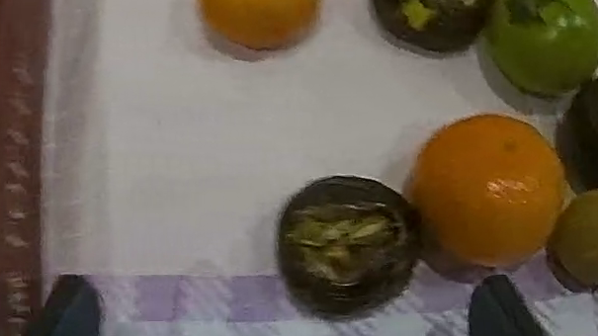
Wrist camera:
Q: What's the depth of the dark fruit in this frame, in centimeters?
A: 14.2cm, roughly.
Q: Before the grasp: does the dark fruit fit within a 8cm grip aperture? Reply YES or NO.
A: YES
